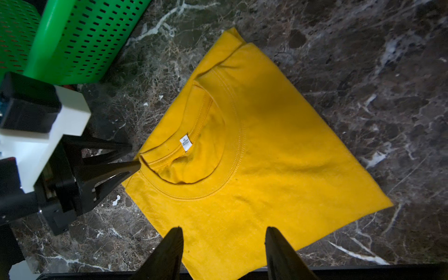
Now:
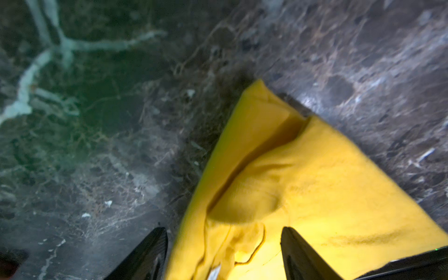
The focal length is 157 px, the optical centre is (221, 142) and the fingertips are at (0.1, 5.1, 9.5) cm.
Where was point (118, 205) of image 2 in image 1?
[165, 100]
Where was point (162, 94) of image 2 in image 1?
[210, 31]
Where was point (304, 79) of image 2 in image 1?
[278, 30]
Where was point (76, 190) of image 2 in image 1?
[150, 82]
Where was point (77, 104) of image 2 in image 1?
[175, 31]
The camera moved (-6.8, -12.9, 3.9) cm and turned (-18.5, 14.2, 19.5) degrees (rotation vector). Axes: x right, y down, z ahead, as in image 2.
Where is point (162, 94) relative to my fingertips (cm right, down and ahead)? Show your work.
Match in image 1: (210, 31)
Lens distortion: small, but non-square pixels can throw off triangulation
Depth by eye ≈ 8.6 cm
Right of the camera ≈ -3.2 cm
Down from the camera ≈ -2.4 cm
Offset = (right, down, depth) − fingertips = (-3.2, -2.4, 8.6) − (0.1, 5.1, 9.5) = (-3.3, -7.5, -0.9) cm
Between the fingers? no
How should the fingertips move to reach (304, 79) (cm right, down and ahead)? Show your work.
Match in image 1: (278, 30)
Lens distortion: small, but non-square pixels can throw off triangulation
Depth by eye ≈ 8.2 cm
Right of the camera ≈ 4.3 cm
Down from the camera ≈ -3.1 cm
Offset = (right, down, depth) − fingertips = (4.3, -3.1, 8.2) − (0.1, 5.1, 9.5) = (4.2, -8.2, -1.3) cm
Between the fingers? no
